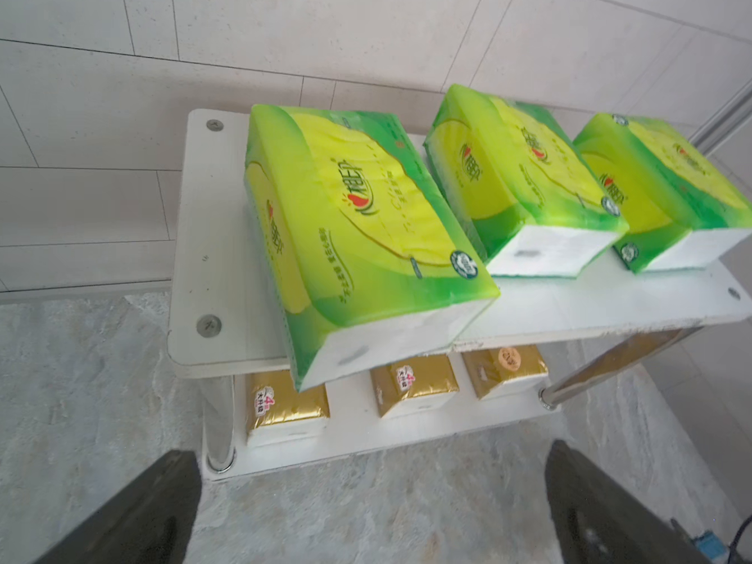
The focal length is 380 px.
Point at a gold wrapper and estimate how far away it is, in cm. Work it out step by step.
Pixel: (497, 365)
Opposite edges: (469, 376), (539, 351)
Apparent size = sqrt((539 - 469)**2 + (376 - 351)**2) = 74 px
Physical size ~ 9.7 cm
Distance from the camera = focal length * physical size / apparent size = 380 * 9.7 / 74 = 49.8 cm
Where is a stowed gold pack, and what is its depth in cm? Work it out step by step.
Pixel: (414, 384)
Opposite edges: (375, 393), (455, 376)
Apparent size = sqrt((455 - 375)**2 + (393 - 376)**2) = 82 px
Physical size ~ 10.0 cm
Distance from the camera = focal length * physical size / apparent size = 380 * 10.0 / 82 = 46.3 cm
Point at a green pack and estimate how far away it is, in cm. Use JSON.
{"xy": [688, 213], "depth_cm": 29.1}
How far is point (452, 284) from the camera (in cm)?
17.9
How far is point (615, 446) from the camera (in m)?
0.62
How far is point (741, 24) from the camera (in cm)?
52.3
